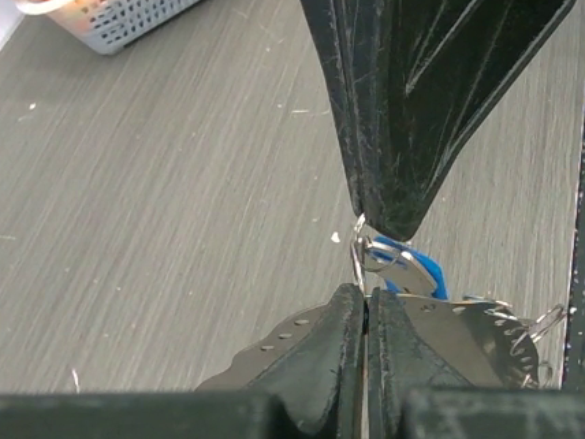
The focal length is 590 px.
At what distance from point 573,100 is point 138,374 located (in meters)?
0.436

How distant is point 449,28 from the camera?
13.0cm

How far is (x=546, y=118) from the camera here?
49.6 cm

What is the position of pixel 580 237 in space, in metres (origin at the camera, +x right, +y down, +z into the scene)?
(0.222, 0.014, 0.430)

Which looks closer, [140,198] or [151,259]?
[151,259]

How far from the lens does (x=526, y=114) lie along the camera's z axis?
1.656 feet

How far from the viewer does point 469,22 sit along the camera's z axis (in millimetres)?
133

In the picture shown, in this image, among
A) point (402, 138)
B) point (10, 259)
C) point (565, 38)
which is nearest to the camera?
point (402, 138)

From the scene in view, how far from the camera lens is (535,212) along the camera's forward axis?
0.453m

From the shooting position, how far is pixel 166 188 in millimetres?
588

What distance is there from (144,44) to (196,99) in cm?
12.9

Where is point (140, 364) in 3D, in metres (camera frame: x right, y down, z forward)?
(-0.120, 0.117, 0.494)

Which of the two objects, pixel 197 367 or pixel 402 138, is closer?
pixel 402 138

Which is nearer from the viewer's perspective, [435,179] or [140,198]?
[435,179]

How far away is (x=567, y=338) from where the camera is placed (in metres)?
0.395

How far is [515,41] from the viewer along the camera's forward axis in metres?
0.140

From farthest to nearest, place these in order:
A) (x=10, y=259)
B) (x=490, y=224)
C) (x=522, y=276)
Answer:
(x=10, y=259) → (x=490, y=224) → (x=522, y=276)

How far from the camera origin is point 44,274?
0.577m

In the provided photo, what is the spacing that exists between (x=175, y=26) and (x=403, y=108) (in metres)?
0.645

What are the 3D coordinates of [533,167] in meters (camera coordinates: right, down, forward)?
(0.203, -0.044, 0.475)

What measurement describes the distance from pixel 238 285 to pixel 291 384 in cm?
42.4

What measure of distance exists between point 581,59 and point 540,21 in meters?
0.444

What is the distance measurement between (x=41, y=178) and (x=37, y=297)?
14.3 centimetres
